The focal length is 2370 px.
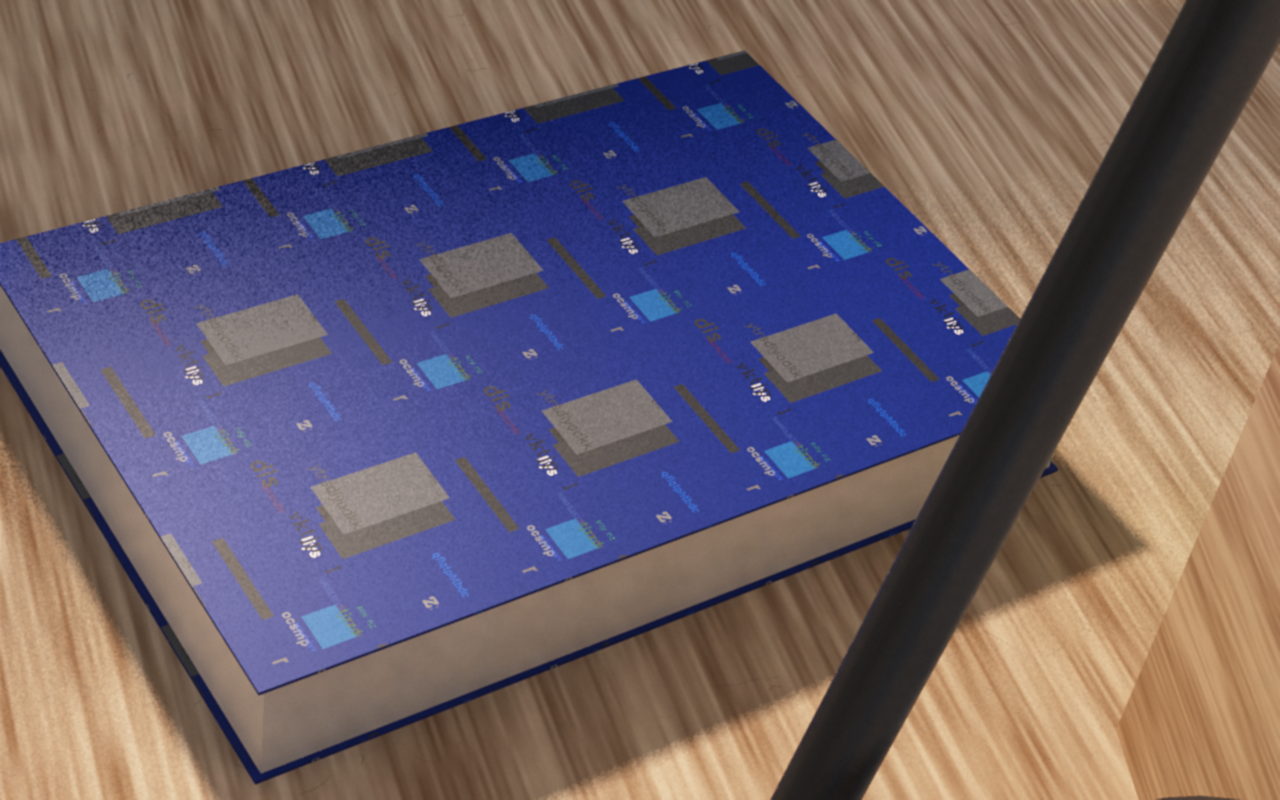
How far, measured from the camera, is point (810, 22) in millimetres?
742

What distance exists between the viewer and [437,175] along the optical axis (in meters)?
0.611

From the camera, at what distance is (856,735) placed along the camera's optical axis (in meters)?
0.338

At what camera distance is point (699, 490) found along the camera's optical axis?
53.9cm

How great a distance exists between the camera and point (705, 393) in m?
0.563

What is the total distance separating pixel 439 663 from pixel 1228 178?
32.1cm

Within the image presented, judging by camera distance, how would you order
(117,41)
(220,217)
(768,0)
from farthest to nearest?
(768,0) → (117,41) → (220,217)

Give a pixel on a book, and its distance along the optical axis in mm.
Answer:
(494,393), 554 mm

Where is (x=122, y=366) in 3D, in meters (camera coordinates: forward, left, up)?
(0.544, 0.119, 0.008)

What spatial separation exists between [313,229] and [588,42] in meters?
0.159

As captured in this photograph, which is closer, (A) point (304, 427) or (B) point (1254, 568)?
(B) point (1254, 568)

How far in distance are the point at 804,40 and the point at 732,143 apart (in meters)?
0.108

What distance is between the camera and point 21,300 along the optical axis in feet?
1.822

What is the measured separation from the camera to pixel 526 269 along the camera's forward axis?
0.588 metres

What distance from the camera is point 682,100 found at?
650 mm

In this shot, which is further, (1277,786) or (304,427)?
(304,427)

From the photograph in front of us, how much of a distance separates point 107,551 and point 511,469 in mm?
95

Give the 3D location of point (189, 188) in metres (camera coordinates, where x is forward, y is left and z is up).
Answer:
(0.641, 0.122, 0.057)
